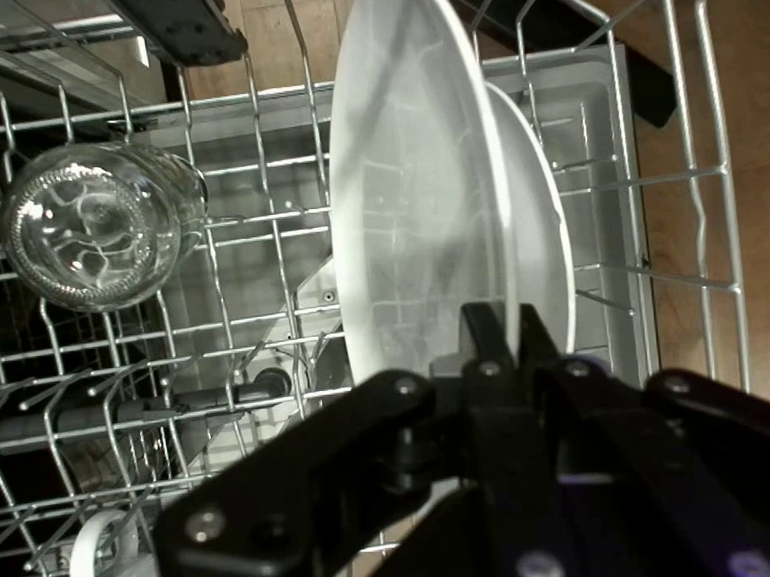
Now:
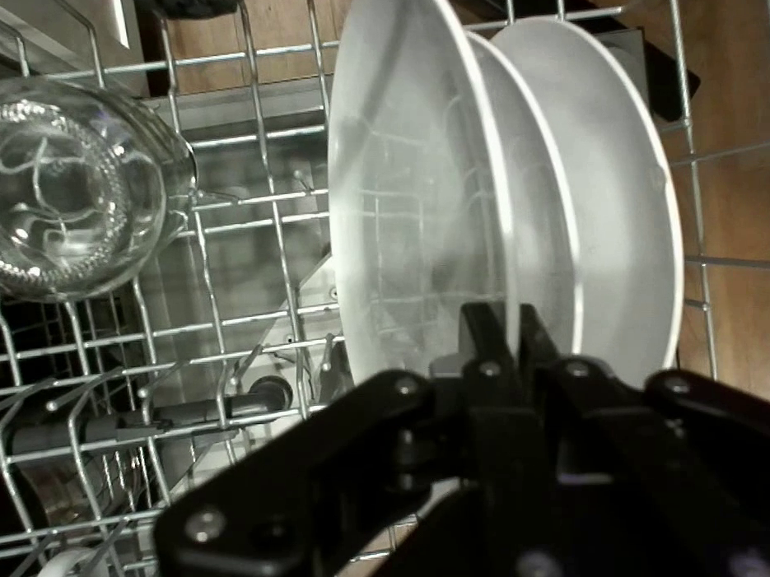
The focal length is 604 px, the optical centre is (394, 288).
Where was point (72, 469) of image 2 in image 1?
[103, 448]
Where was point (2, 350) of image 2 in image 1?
[46, 344]
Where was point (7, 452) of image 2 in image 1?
[53, 429]
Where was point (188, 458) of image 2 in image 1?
[203, 438]
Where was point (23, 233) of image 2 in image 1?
[77, 263]
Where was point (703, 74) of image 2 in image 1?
[691, 79]
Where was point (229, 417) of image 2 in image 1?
[236, 402]
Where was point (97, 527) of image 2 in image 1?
[127, 493]
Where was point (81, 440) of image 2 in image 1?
[114, 421]
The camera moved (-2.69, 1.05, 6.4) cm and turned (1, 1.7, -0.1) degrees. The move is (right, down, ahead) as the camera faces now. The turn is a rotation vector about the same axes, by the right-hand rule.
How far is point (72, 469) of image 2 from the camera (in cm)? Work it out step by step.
In image 1: (103, 448)
Lens distortion: small
With the camera's turn undone = (103, 448) rotated by (-1, -1.7, 0.1) degrees = (79, 461)
Shift in y = 461 - 469 = -8 px, too small to triangulate
Depth ≈ 37.8 cm
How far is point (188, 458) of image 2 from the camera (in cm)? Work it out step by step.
In image 1: (203, 438)
Lens distortion: small
With the camera's turn undone = (203, 438) rotated by (-1, -1.7, 0.1) degrees = (182, 450)
Shift in y = 450 - 458 = -8 px, too small to triangulate
Depth ≈ 39.3 cm
